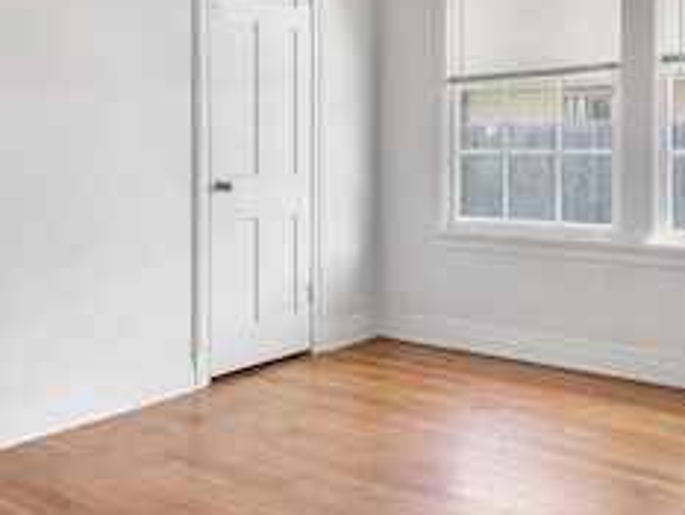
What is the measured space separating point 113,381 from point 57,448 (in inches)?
18.5

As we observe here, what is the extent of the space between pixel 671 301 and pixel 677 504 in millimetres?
1528

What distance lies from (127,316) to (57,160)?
30.8 inches

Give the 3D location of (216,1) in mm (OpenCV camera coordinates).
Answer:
(-624, -1258, 4111)

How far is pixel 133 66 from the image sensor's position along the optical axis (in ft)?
12.3

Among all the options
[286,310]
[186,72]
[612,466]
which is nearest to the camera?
[612,466]

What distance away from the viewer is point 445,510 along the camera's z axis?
9.63 ft

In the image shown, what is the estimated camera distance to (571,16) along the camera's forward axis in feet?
14.9

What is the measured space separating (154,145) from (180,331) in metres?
0.89

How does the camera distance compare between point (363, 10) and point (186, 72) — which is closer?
point (186, 72)

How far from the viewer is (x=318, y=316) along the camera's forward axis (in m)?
4.94

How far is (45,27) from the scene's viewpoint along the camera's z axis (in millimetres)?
3381

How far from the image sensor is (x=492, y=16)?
480cm

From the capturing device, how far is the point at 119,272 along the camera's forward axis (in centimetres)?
379

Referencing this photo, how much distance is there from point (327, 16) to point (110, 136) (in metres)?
1.68

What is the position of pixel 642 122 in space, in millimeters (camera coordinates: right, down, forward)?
(1460, -682, 4340)

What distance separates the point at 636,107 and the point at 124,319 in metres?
2.66

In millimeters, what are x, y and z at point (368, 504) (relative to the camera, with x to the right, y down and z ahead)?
(75, 790, 2957)

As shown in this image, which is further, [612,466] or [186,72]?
[186,72]

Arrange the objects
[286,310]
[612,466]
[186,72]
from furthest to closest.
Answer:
[286,310] → [186,72] → [612,466]

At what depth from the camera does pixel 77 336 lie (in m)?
3.64

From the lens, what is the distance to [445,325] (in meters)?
5.09
